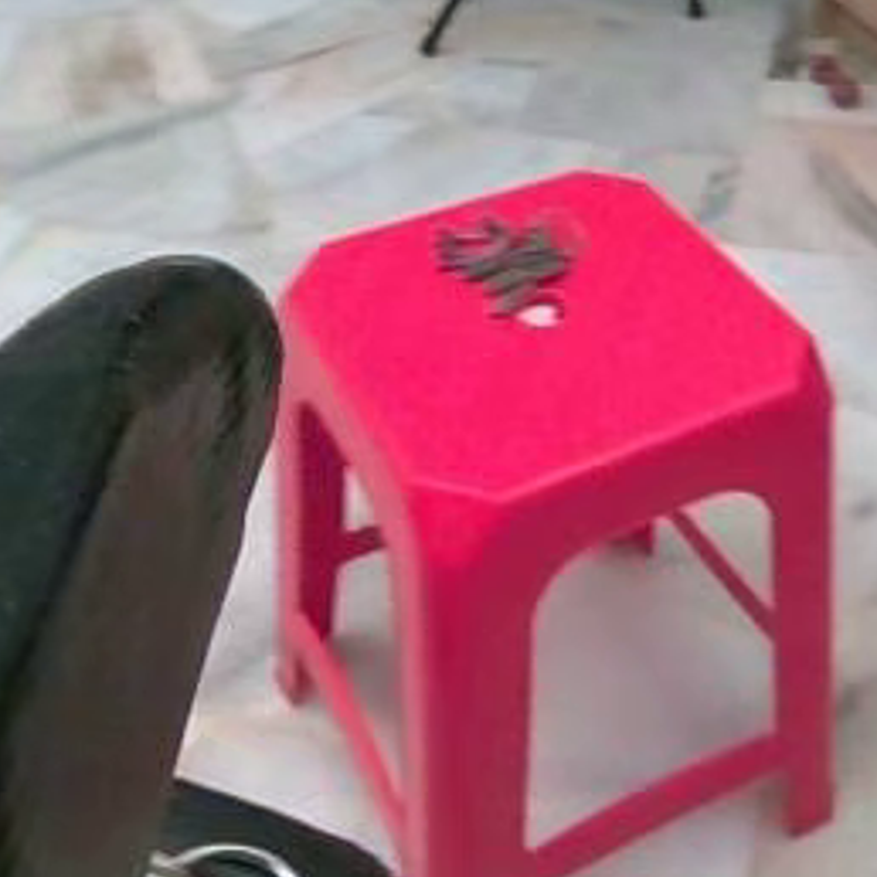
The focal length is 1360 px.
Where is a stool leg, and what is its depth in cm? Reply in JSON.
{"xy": [467, 650], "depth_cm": 74.1}
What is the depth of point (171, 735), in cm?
7.8
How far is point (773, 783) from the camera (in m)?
1.034
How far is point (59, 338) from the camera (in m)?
0.078
